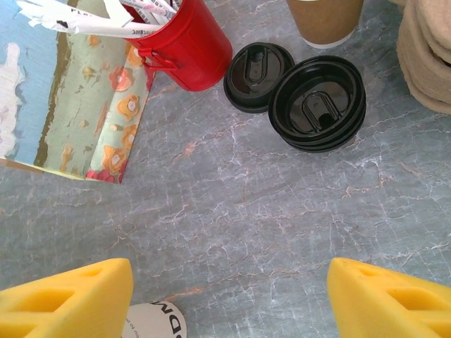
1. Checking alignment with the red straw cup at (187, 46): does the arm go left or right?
Left.
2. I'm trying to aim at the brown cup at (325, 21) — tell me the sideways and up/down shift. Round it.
9cm right, 8cm up.
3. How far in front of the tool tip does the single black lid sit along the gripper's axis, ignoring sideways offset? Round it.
About 28cm.
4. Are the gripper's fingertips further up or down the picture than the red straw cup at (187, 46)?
Down.
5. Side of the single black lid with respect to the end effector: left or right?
Right.
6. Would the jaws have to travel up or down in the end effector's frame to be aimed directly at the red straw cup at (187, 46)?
Up.
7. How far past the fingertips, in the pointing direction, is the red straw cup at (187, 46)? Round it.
About 25cm.
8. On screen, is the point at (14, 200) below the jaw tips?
No.
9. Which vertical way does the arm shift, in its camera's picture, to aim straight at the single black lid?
Up.
